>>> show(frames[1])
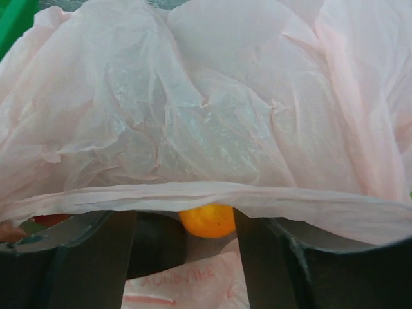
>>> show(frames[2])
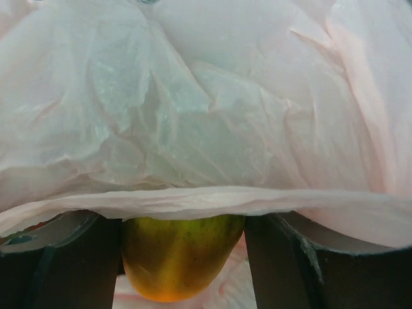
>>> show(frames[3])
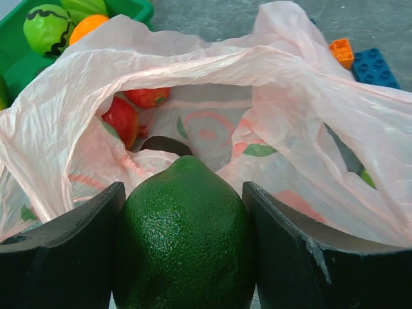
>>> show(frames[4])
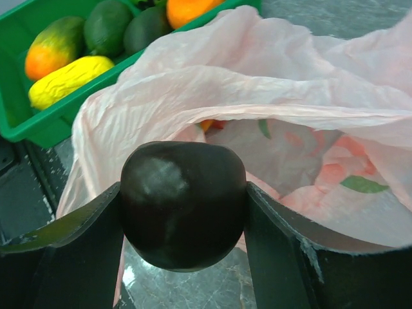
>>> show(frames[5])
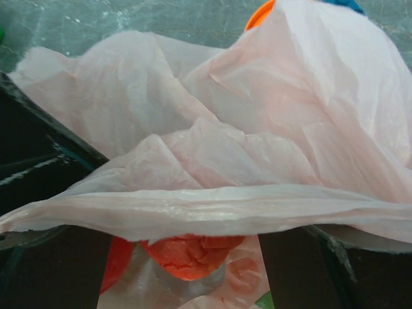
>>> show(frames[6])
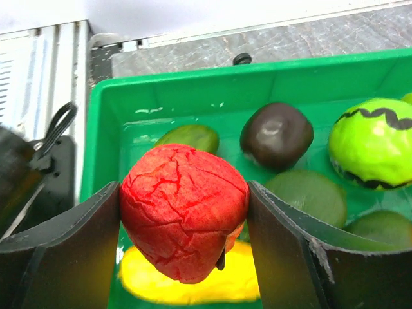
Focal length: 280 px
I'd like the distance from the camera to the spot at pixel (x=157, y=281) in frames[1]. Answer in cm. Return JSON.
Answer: {"estimate_cm": 17.0}
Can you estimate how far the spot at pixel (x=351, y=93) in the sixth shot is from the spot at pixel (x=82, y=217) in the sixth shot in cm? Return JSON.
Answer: {"estimate_cm": 32.0}
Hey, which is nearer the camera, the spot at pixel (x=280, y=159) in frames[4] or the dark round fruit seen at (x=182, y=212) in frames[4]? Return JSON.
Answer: {"estimate": "dark round fruit seen at (x=182, y=212) in frames[4]"}
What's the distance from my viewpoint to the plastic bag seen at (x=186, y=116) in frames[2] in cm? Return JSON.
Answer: {"estimate_cm": 15.6}
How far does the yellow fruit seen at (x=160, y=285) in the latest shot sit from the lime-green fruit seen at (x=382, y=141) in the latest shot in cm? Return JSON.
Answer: {"estimate_cm": 20.4}
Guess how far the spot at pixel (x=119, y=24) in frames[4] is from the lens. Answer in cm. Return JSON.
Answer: {"estimate_cm": 36.2}
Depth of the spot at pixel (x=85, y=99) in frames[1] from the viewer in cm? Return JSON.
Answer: {"estimate_cm": 12.2}
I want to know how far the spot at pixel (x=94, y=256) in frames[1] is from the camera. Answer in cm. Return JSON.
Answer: {"estimate_cm": 7.9}
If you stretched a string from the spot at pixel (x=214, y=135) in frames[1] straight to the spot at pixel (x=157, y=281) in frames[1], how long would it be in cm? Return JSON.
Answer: {"estimate_cm": 10.9}
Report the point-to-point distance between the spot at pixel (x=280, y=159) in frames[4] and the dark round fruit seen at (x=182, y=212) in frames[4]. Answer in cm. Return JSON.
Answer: {"estimate_cm": 19.9}
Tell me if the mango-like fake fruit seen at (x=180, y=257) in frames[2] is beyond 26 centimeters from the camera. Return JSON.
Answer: {"estimate": false}
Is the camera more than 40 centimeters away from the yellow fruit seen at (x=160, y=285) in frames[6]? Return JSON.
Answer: {"estimate": false}
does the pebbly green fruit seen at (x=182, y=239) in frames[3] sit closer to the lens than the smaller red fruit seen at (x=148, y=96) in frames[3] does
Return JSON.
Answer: {"estimate": true}
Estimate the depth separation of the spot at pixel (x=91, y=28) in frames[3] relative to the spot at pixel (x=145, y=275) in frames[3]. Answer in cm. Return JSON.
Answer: {"estimate_cm": 28.1}
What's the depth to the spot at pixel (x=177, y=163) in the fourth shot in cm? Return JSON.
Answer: {"estimate_cm": 11.3}
